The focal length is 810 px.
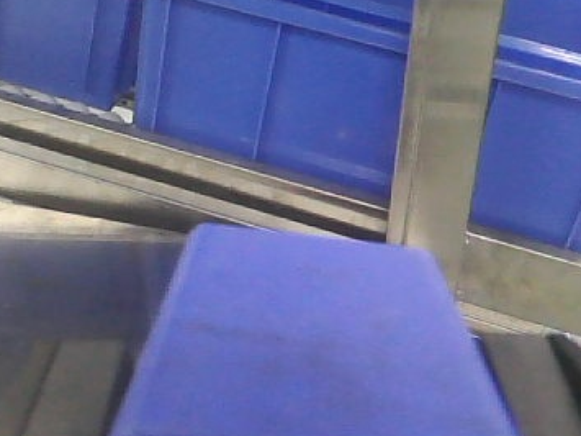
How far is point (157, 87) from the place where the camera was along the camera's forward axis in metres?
0.731

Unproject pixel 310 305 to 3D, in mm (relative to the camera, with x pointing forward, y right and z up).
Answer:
(99, 2, -11)

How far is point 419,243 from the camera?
2.151 feet

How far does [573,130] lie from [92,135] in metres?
0.418

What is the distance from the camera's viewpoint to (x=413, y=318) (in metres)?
0.099

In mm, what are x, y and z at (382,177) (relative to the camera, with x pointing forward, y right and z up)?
(717, 81, 36)

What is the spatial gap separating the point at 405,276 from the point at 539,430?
0.026m

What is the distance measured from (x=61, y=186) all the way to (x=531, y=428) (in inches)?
26.16

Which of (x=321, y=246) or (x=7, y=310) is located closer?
(x=321, y=246)

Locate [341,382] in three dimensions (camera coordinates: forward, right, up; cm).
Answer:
(8.6, 0.5, -1.7)

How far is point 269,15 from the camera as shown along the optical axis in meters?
0.670

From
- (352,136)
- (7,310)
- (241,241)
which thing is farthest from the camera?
(352,136)

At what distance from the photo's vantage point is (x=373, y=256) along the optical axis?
11.2cm

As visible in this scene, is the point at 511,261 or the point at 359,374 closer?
the point at 359,374

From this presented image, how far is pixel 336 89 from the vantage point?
69.3 cm

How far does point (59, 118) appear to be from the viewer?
727mm

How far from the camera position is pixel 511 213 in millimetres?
713

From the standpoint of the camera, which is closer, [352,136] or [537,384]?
[537,384]

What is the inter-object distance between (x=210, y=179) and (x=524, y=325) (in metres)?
0.302

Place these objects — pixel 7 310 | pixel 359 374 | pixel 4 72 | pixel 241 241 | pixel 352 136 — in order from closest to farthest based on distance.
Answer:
pixel 359 374
pixel 241 241
pixel 7 310
pixel 352 136
pixel 4 72

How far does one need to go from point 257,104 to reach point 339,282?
62.0 cm

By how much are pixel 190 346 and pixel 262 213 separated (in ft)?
2.023

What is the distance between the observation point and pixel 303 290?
0.335 feet
